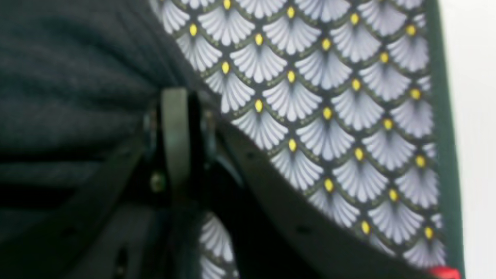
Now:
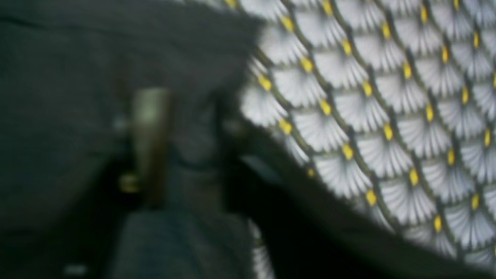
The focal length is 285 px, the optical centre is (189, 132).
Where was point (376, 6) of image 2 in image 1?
out of view
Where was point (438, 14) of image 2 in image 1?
out of view
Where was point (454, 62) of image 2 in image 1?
out of view
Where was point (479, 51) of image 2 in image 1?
out of view
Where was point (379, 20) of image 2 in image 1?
out of view
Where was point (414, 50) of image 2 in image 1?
out of view
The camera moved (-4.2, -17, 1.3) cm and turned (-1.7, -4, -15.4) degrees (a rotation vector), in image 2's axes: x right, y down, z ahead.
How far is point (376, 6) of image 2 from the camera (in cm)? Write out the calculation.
In image 1: out of view, so can't triangulate
Depth ≈ 16.7 cm
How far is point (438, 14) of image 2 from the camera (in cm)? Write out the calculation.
In image 1: out of view, so can't triangulate
Depth ≈ 16.9 cm
